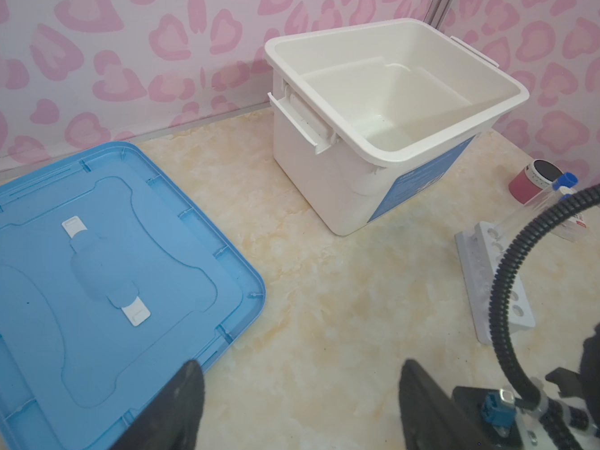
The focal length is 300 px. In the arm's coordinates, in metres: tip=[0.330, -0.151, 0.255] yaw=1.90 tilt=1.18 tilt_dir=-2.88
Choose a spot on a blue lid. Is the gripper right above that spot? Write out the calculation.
Blue lid: at (93, 284)
Spot straight below the gripper: (252, 447)
Offset right in the picture ≈ -0.188 m
Offset up in the picture ≈ 0.135 m
Picture right, in the arm's axes = (cos(yaw), sin(yaw)) = (cos(1.90), sin(1.90)) = (-0.323, 0.946)
Picture up, in the arm's axes = (-sin(yaw), cos(yaw)) = (-0.946, -0.323)
Move = offset right · picture right + offset up · picture up = -0.188 · (-0.323, 0.946) + 0.135 · (-0.946, -0.323) = (-0.067, -0.221) m
New position = tip + move = (0.330, -0.151) + (-0.067, -0.221) = (0.263, -0.372) m
Distance to move = √((-0.067)² + (-0.221)²) = 0.231 m
Lined up (within 0.02 m)? 0.231 ≥ 0.02, so no
